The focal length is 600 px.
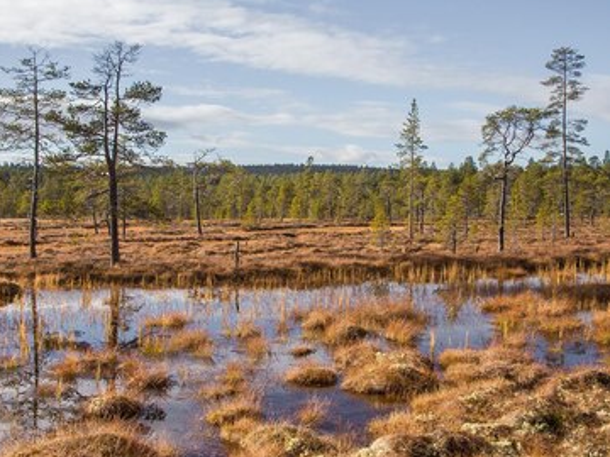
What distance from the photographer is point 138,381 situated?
1474 centimetres

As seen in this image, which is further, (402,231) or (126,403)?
(402,231)

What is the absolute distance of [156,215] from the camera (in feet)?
107

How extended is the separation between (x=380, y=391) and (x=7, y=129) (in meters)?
30.5

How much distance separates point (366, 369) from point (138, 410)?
19.3 feet

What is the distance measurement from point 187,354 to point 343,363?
471cm

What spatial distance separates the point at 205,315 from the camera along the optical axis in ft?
76.9

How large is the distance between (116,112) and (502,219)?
91.3 ft

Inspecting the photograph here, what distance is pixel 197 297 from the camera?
27.4 metres

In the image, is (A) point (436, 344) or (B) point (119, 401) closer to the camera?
(B) point (119, 401)

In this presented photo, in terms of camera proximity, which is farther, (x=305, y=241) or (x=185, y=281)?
(x=305, y=241)

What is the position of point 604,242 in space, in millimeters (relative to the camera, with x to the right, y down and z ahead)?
(24625, 1112, 51381)

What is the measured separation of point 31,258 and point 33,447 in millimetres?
29352

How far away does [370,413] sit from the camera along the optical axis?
13.6 metres

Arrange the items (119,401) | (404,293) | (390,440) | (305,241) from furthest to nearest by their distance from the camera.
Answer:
(305,241)
(404,293)
(119,401)
(390,440)

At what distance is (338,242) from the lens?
56672 millimetres

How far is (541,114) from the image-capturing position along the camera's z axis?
43.0 meters

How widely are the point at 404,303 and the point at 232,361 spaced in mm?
9643

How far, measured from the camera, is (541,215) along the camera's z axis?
64105 millimetres

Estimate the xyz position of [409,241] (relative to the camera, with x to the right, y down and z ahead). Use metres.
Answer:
(9.86, 1.16, 58.21)

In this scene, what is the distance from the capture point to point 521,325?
73.1ft

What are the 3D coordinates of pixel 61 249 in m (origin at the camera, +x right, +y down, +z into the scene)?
(-20.23, 1.77, 48.92)

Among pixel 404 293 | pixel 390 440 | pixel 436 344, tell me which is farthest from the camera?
pixel 404 293
